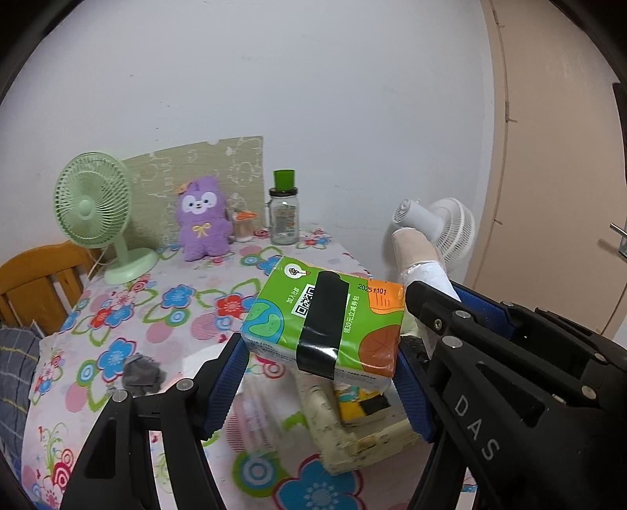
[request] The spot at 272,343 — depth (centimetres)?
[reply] 10.2 centimetres
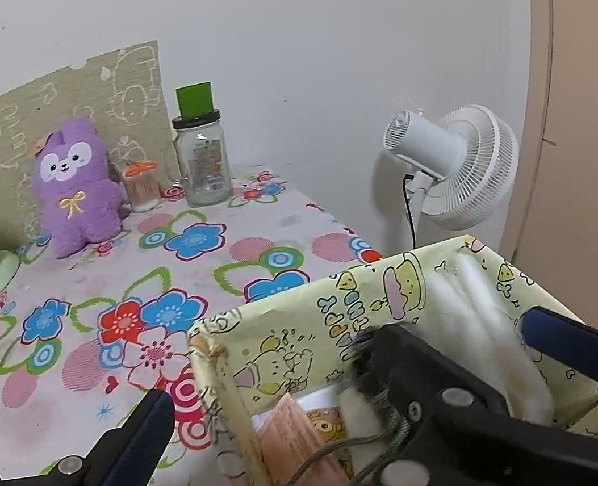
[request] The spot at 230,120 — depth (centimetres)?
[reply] 62.8 centimetres
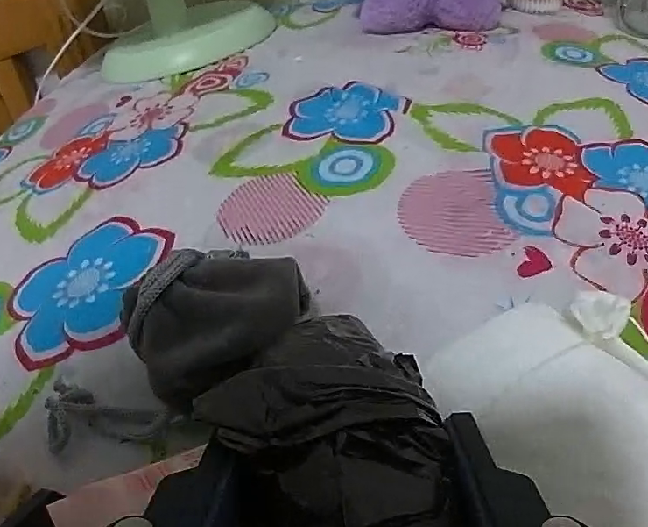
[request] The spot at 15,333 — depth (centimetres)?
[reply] 21.4 centimetres
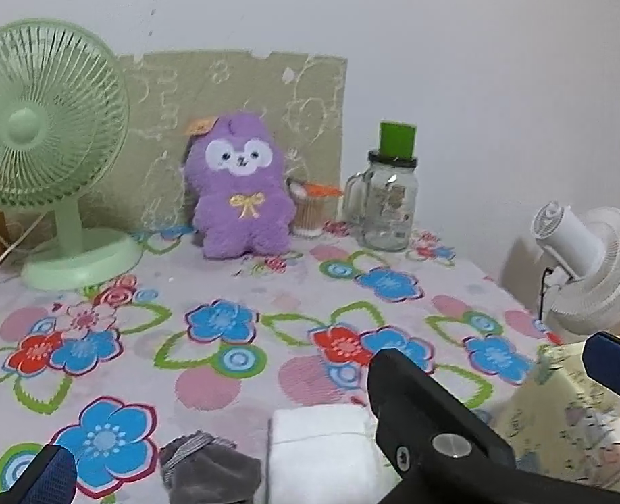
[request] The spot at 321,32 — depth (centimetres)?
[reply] 60.4 centimetres
